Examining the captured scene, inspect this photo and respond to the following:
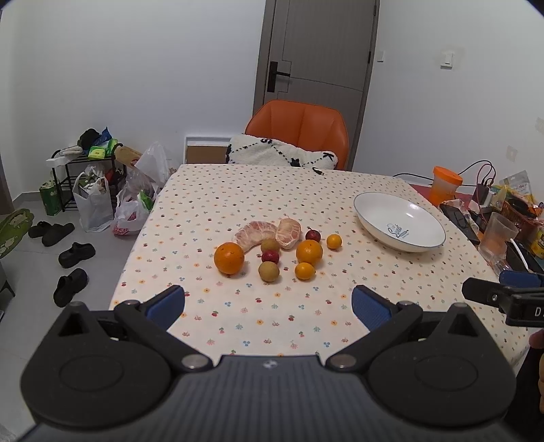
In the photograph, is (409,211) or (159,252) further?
(409,211)

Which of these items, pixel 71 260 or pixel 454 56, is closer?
pixel 454 56

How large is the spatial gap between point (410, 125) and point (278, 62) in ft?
3.291

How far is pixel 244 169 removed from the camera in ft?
2.207

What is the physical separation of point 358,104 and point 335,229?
1.752m

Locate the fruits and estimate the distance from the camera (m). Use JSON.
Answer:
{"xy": [272, 245], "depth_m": 0.370}

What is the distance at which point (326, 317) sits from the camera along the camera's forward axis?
290 millimetres

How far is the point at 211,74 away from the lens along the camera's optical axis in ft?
5.022

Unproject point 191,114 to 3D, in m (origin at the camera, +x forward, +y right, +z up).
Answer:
(1.669, -0.571, 0.823)

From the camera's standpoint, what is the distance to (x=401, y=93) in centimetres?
133.0

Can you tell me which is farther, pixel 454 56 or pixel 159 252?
pixel 454 56

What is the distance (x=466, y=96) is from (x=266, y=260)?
126.9 cm

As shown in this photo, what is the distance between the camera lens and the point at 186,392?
46mm

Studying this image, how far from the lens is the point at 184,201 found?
488mm

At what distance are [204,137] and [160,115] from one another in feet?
1.258

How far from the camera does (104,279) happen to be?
1.171 metres

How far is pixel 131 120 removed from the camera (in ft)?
5.209

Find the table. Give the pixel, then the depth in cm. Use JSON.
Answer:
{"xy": [238, 201], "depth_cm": 51.5}

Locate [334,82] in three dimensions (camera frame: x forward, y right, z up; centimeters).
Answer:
(166.4, 49.1, 110.6)
